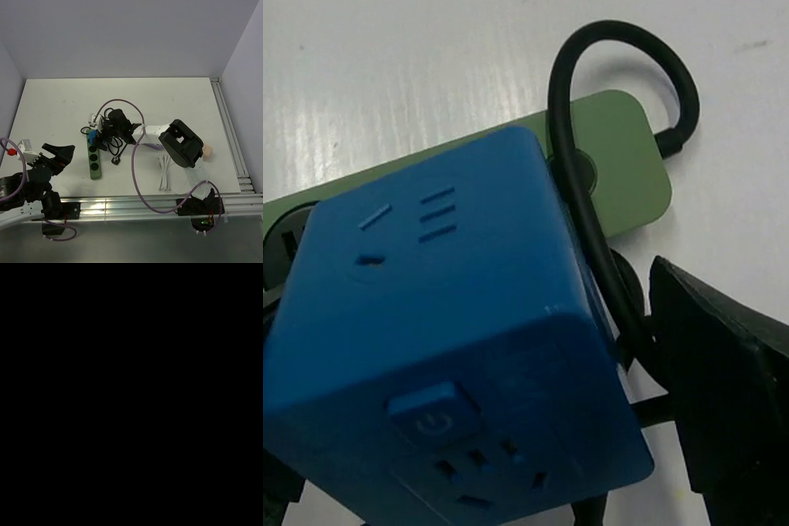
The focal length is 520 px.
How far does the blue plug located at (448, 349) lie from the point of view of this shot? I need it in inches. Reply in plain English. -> It's about 2.9 inches away.
